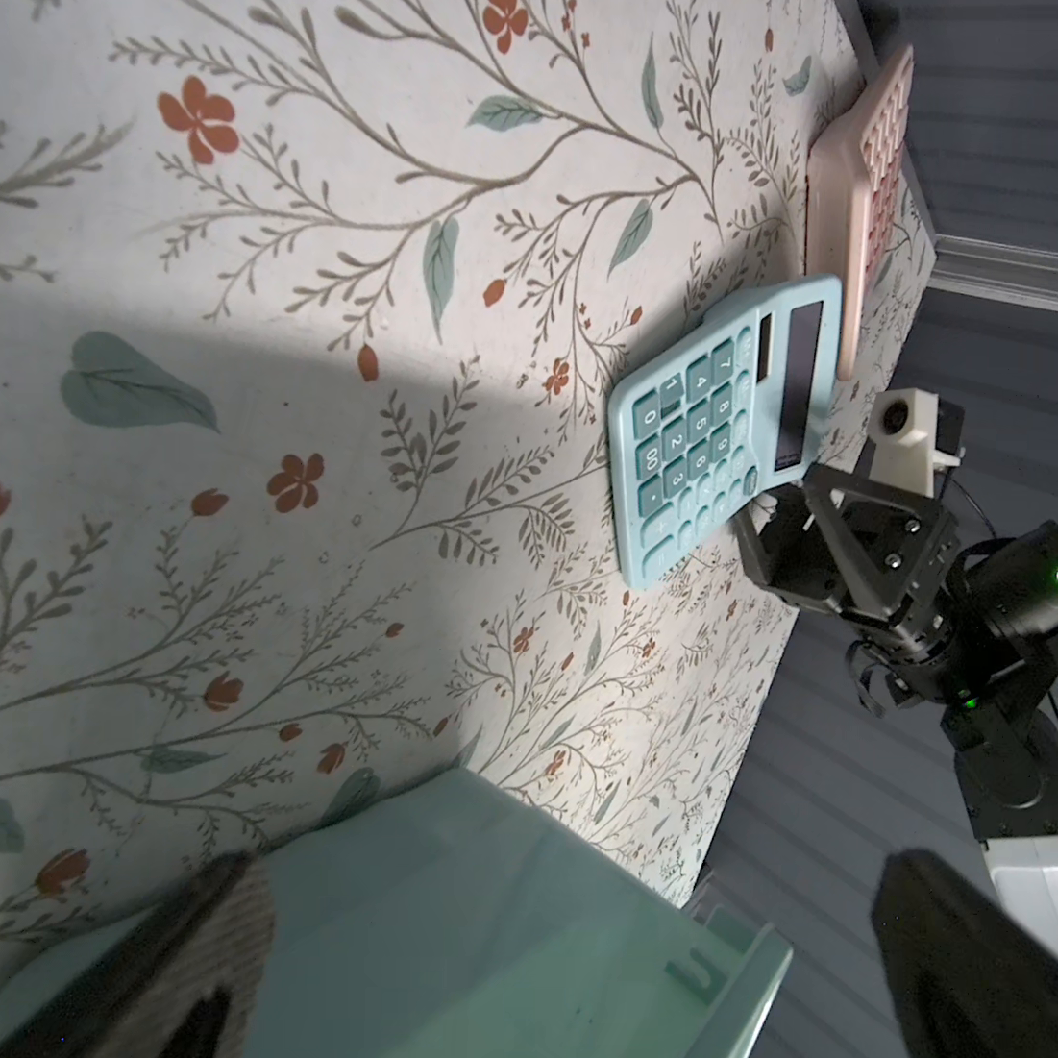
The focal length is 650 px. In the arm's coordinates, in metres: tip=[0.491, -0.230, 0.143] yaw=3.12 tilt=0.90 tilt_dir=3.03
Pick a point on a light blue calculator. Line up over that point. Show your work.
Light blue calculator: at (723, 408)
Spot straight below the gripper: (179, 568)
Offset right in the picture ≈ 0.242 m
Offset up in the picture ≈ -0.030 m (as if seen from straight overhead; perspective puts the point's pixel above the landing spot)
Picture right, in the arm's axes = (cos(yaw), sin(yaw)) = (cos(3.12), sin(3.12)) = (-1.000, 0.022)
Picture up, in the arm's axes = (-sin(yaw), cos(yaw)) = (-0.022, -1.000)
Move = offset right × picture right + offset up × picture up = 0.242 × (-1.000, 0.022) + (-0.030) × (-0.022, -1.000) = (-0.241, 0.035) m
New position = tip + move = (0.491, -0.230) + (-0.241, 0.035) = (0.250, -0.195) m
Length of the move = √((-0.241)² + 0.035²) = 0.244 m
Lined up before the move (within 0.02 m)? 0.244 ≥ 0.02, so no
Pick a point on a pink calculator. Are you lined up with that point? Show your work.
Pink calculator: at (857, 152)
Spot straight below the gripper: (179, 568)
Offset right in the picture ≈ 0.326 m
Offset up in the picture ≈ 0.073 m
Picture right, in the arm's axes = (cos(yaw), sin(yaw)) = (cos(3.12), sin(3.12)) = (-1.000, 0.022)
Picture up, in the arm's axes = (-sin(yaw), cos(yaw)) = (-0.022, -1.000)
Move = offset right × picture right + offset up × picture up = 0.326 × (-1.000, 0.022) + 0.073 × (-0.022, -1.000) = (-0.328, -0.066) m
New position = tip + move = (0.491, -0.230) + (-0.328, -0.066) = (0.163, -0.296) m
Length of the move = √((-0.328)² + (-0.066)²) = 0.335 m
Lined up (within 0.02 m)? 0.335 ≥ 0.02, so no
